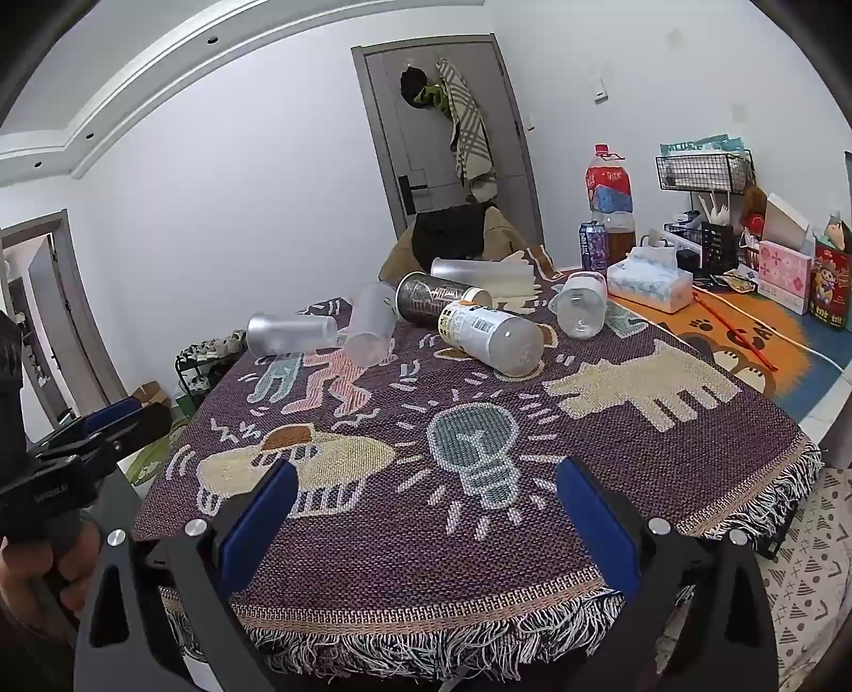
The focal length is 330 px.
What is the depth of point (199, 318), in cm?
185.4
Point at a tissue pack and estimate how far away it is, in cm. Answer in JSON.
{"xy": [649, 280], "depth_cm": 41.7}
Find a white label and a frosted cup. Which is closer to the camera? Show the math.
White label: at (492, 336), depth ~ 33.2 cm
Frosted cup: at (292, 333), depth ~ 53.6 cm
Compare the depths: 33.2 < 53.6
Answer: white label
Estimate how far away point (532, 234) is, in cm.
188.0
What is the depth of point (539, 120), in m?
1.342
